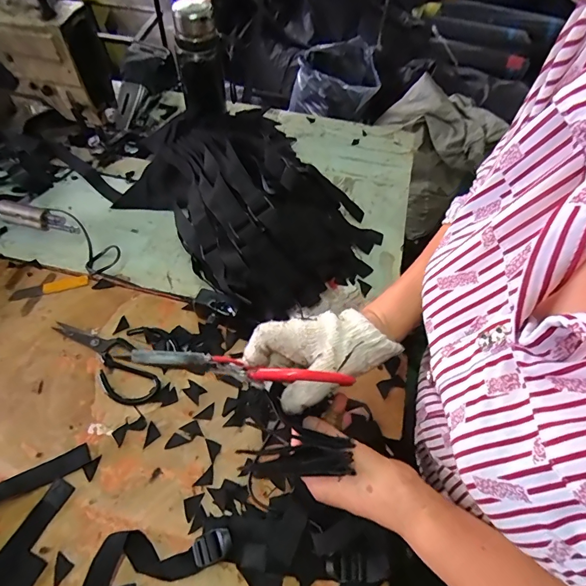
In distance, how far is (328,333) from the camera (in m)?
0.37

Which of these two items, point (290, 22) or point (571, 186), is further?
point (290, 22)

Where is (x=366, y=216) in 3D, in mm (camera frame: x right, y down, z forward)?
(134, -140, 725)

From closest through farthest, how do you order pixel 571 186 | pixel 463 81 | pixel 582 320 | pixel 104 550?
1. pixel 582 320
2. pixel 571 186
3. pixel 104 550
4. pixel 463 81

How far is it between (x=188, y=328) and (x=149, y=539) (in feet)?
0.91

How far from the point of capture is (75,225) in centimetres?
63.7

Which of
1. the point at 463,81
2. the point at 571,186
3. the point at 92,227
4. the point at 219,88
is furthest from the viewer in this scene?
the point at 463,81

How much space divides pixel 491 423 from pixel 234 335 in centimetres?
41.1

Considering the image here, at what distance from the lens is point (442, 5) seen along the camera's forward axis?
2.11m

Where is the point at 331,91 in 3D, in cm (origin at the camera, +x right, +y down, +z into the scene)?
(13.6, -70.3, 139.0)

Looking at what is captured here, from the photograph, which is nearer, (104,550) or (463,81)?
(104,550)

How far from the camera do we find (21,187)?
0.70 meters

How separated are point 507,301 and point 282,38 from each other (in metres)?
1.99

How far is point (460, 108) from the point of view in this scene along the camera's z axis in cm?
133.9

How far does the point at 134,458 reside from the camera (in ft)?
1.61

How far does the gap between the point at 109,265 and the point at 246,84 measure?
4.284 feet

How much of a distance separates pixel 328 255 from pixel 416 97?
3.521 feet

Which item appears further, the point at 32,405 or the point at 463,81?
the point at 463,81

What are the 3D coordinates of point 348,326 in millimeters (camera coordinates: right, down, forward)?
(53, 32, 375)

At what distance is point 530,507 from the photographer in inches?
8.15

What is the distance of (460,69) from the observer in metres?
1.91

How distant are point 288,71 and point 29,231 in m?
1.56

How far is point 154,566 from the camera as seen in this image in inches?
16.64
